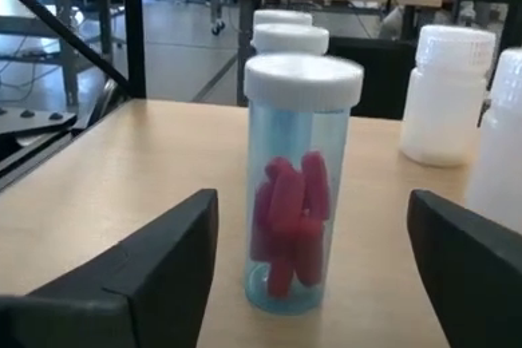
Input: Compared with the jaws, is the shelf board @ <44, 221> on the left or the right?
Output: left
Input: In the wrist camera's image, what's the vertical gap between the shelf board @ <44, 221> and the gripper's pointing direction? Answer in centimeters. Digits only. Use signs: + is down.
Output: 2.3
Input: How far should I advance the hand so its fingertips are level with the shelf board @ <44, 221>? Answer in centimeters. Digits only.
Output: 3.0
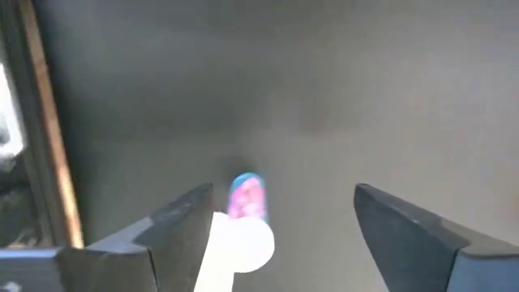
Input: Compared with the jaws, is the small white plastic bottle @ <237, 243> on the left or the right?
Output: left
Input: In the wrist camera's image, what's the vertical gap between the small white plastic bottle @ <237, 243> and the gripper's pointing direction? Answer in centimeters. Digits only. Count down as positive.
Output: 3.3
Input: How far should I advance the hand so its fingertips are level with the small white plastic bottle @ <237, 243>? Answer in centimeters. Digits only.
Output: 0.8
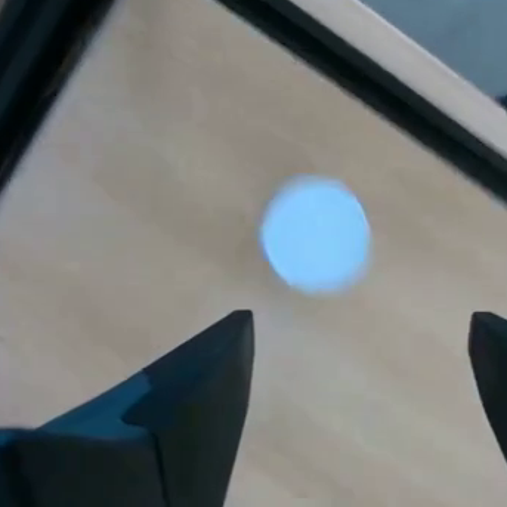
Input: Compared with the jaws, is the white-capped bottle @ <315, 235> on the left or the right?
Output: left
Input: In the wrist camera's image, what's the vertical gap between the white-capped bottle @ <315, 235> and the gripper's pointing direction? Answer in centimeters. Digits only. Use signs: + is down.
Output: -1.8
Input: How far should I advance the hand so its fingertips are level with the white-capped bottle @ <315, 235>? Answer in centimeters. Digits only.
Output: 1.4
